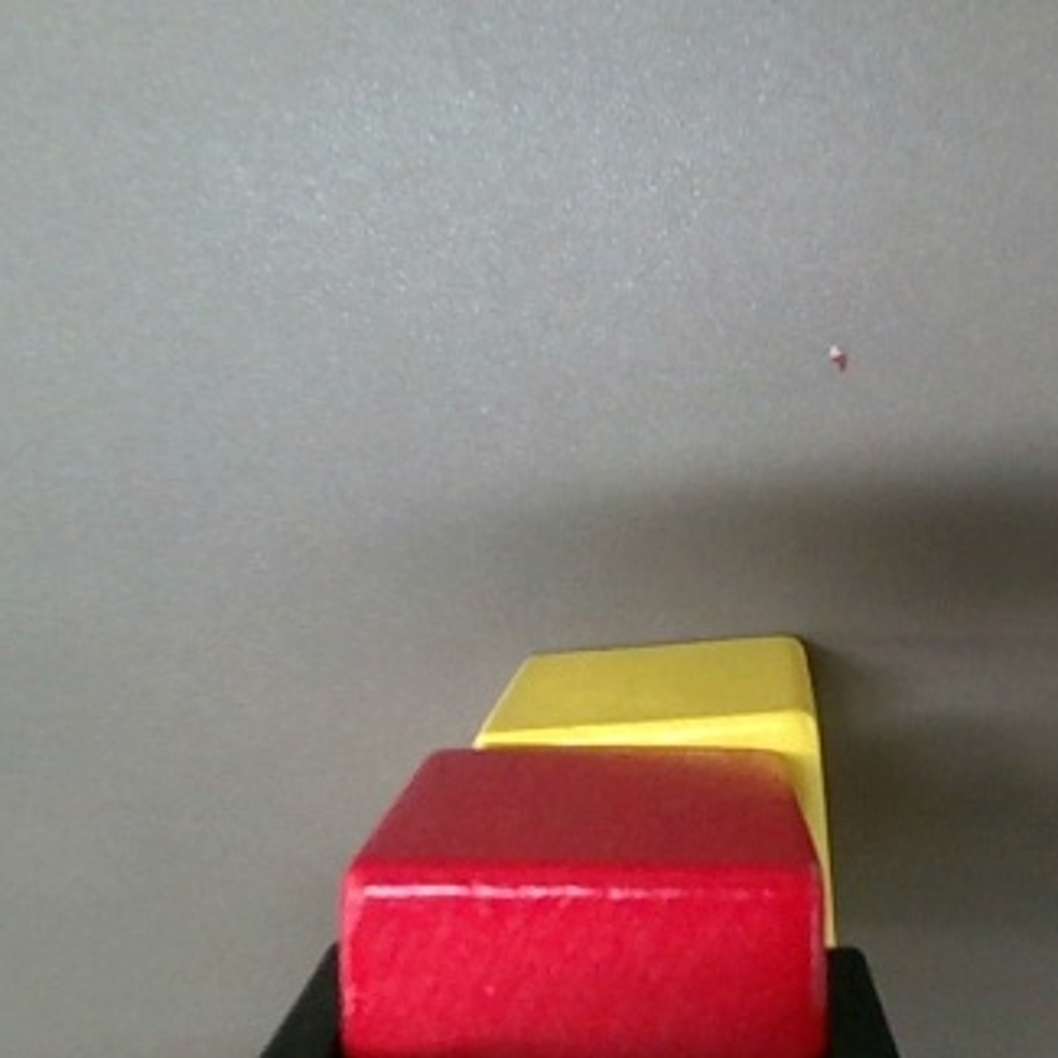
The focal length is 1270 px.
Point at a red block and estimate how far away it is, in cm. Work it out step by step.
Position in the image: (581, 945)
Edge pixels: (343, 1025), (825, 1025)
Span in the image = 825 − 343 = 482 px
Actual span ≈ 5.0 cm
Depth = focal length × actual span ÷ span in the image = 1270 × 5.0 ÷ 482 = 13.2 cm
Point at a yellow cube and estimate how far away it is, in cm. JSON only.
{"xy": [698, 691], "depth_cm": 19.2}
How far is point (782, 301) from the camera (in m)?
0.214
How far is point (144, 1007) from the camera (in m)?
0.240
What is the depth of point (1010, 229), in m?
0.211
